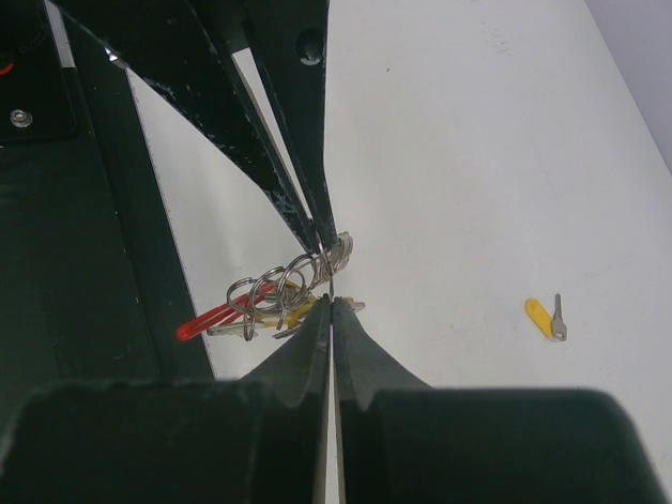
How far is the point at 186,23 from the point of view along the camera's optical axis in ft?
0.291

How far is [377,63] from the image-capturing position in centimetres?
47.3

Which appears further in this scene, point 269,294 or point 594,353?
point 594,353

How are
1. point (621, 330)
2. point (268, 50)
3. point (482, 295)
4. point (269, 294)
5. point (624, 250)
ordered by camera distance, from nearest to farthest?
1. point (268, 50)
2. point (269, 294)
3. point (482, 295)
4. point (621, 330)
5. point (624, 250)

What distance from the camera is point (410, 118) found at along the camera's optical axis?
467 mm

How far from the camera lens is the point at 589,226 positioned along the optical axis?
1.715 feet

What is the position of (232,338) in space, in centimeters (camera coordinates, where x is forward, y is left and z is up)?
(33.5, 8.3, -7.0)

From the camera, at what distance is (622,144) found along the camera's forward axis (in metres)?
0.595

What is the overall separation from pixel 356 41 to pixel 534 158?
0.260 meters

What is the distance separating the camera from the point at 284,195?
13.6 centimetres

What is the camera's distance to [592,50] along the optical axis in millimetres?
633

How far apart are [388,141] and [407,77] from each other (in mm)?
94

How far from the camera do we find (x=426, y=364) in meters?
0.390

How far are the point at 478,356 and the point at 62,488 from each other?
425mm

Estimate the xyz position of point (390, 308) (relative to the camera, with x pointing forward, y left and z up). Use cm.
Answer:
(39.3, -5.1, -5.4)

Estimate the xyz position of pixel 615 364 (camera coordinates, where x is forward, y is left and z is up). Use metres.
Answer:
(0.474, -0.322, -0.130)

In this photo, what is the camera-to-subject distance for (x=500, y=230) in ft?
1.537

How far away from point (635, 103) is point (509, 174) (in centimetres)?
31.5

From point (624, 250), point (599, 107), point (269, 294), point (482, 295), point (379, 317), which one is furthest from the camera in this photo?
point (599, 107)

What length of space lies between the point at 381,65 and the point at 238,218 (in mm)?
252

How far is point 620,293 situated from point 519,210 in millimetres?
170

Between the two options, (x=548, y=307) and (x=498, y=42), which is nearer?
(x=548, y=307)
